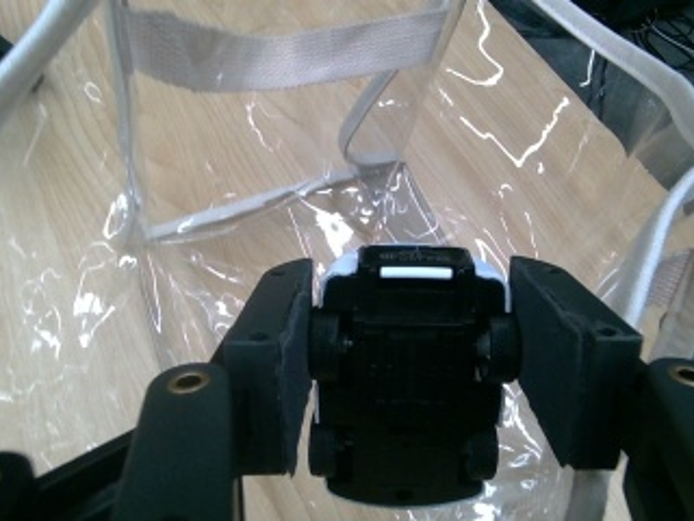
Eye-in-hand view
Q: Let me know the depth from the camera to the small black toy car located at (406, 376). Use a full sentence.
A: Relative to the camera, the small black toy car located at (406, 376) sits at a depth of 9 centimetres.
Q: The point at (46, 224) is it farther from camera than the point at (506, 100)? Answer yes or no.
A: No
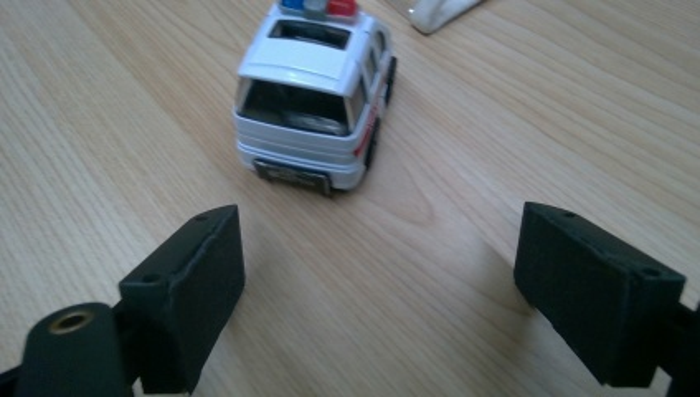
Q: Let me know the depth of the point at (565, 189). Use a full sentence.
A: Relative to the camera, the point at (565, 189) sits at a depth of 12 centimetres.
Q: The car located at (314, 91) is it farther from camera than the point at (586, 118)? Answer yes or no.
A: No
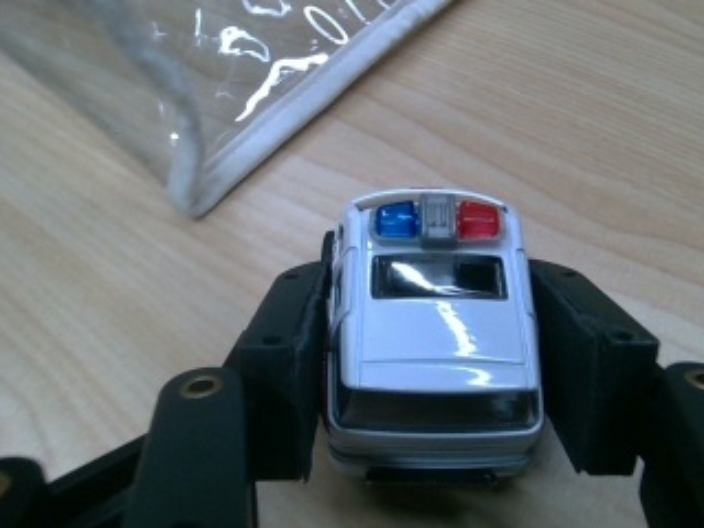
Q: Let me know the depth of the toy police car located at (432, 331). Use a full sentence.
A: Relative to the camera, the toy police car located at (432, 331) sits at a depth of 7 centimetres.
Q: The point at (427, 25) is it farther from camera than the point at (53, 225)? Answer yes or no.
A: Yes
